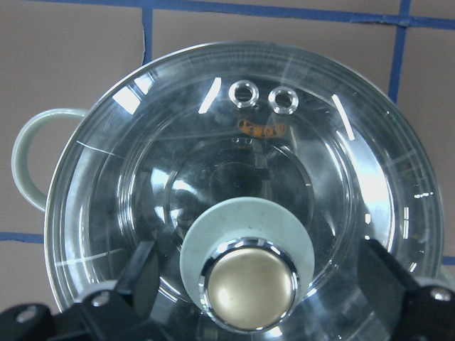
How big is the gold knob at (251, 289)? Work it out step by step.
Actual size ≈ 3.7 cm
Edges: (216, 261), (284, 314)
Apparent size = √((284 - 216)² + (314 - 261)²) = 86 px
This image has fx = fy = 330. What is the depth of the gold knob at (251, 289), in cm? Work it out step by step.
Distance from the camera = focal length · actual size / apparent size = 330 · 3.7 / 86 = 14.2 cm
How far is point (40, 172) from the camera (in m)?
0.331
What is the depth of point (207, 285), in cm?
14.2
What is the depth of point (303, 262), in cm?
15.9
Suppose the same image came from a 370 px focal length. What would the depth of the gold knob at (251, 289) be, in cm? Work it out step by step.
Distance from the camera = focal length · actual size / apparent size = 370 · 3.7 / 86 = 15.9 cm
